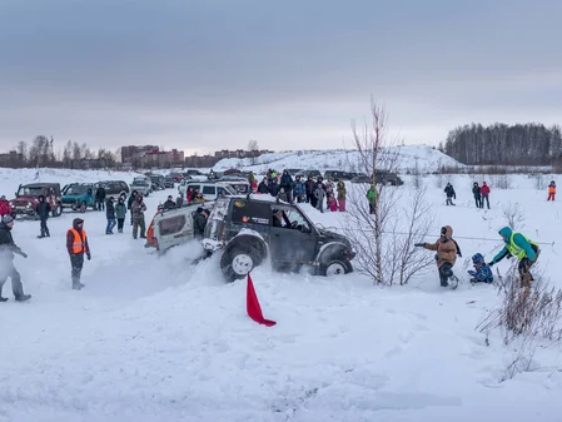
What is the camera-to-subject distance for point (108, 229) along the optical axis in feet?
65.4

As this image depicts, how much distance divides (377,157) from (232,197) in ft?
11.2

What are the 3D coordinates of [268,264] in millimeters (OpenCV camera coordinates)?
(-269, 1173, 11580)

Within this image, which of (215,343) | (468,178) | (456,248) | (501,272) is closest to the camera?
(215,343)

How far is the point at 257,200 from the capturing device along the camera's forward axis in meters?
12.0

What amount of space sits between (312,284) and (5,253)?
6161 mm

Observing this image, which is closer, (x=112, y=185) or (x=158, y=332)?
(x=158, y=332)

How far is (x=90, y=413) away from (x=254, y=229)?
6314 millimetres

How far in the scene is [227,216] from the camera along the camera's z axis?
38.7 feet

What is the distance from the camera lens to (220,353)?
281 inches

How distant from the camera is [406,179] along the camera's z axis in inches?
2028

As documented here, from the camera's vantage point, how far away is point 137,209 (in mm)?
18492

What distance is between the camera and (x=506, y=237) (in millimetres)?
10404

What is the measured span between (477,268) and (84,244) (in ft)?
28.6

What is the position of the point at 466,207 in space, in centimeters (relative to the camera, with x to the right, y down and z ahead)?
(1030, -21, 2911)

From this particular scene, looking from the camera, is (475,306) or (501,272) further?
(501,272)

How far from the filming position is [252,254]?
11.4 meters

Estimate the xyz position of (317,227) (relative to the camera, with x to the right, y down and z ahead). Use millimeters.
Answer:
(883, 394, 12828)

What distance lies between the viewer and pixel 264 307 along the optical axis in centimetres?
857

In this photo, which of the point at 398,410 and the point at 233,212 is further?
the point at 233,212

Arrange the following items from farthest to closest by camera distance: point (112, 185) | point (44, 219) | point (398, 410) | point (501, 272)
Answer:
point (112, 185)
point (44, 219)
point (501, 272)
point (398, 410)

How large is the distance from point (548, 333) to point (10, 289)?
10897 millimetres

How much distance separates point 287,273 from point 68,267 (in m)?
6.42
